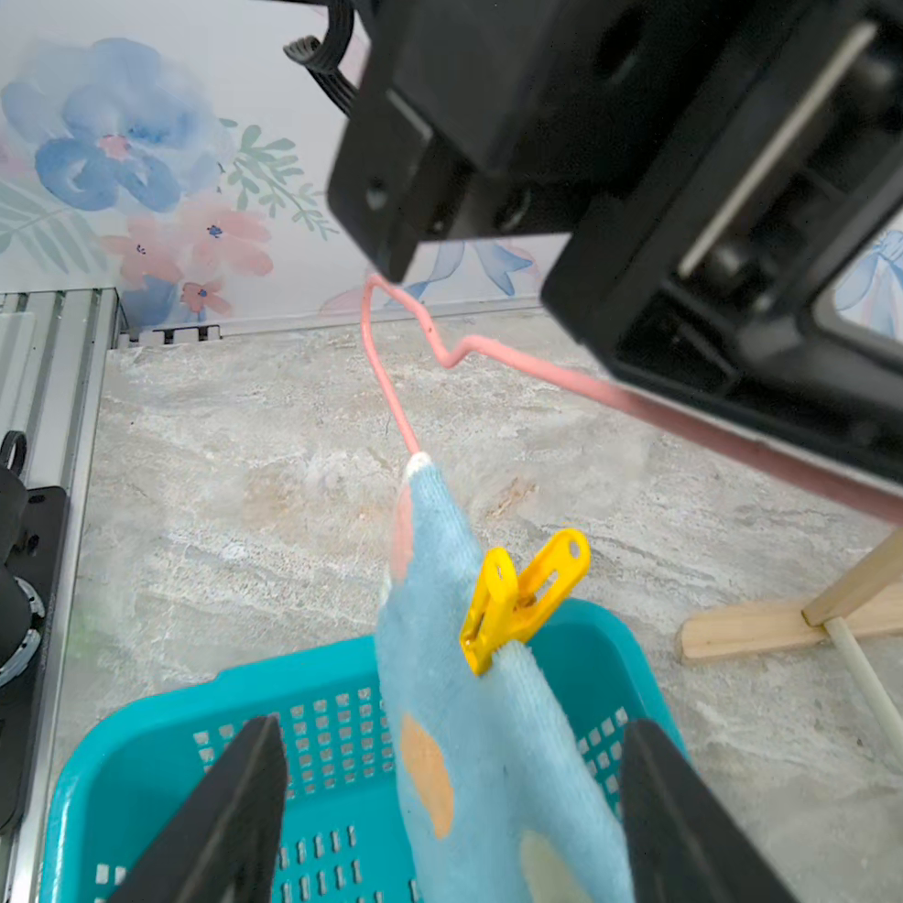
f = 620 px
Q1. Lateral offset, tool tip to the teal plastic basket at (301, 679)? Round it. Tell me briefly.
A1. It comes to 3 in left.

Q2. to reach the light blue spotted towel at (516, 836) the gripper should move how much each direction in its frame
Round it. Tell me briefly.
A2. It's 0 in right, 4 in down and 2 in forward.

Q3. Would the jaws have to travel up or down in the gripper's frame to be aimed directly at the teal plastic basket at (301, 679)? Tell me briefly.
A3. The gripper should go down.

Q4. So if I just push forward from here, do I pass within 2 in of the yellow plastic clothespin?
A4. yes

